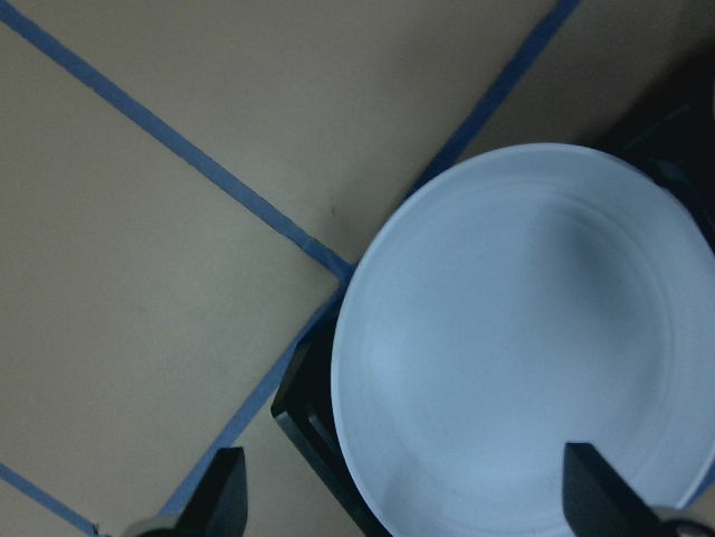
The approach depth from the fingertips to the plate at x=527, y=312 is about ten centimetres.
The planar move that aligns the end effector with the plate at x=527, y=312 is seven centimetres right and two centimetres up.
